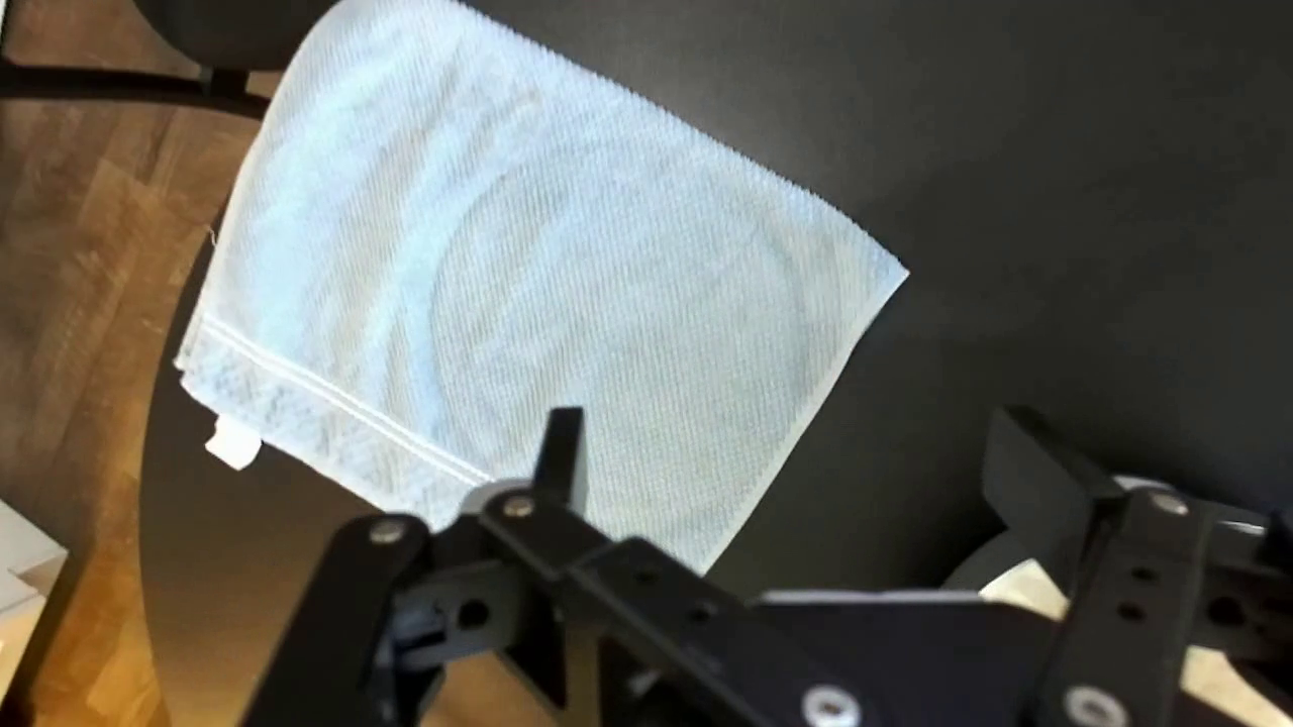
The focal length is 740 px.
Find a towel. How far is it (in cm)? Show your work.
Position in the image: (509, 253)
Endpoints: (248, 154), (785, 457)
Size in the image = √((785 − 248)² + (457 − 154)²) = 617 px
Actual size ≈ 42.0 cm
Depth = focal length × actual size / size in the image = 740 × 42.0 / 617 = 50.4 cm
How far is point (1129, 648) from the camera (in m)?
0.08
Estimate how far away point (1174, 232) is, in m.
0.41
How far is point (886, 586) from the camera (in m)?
0.47
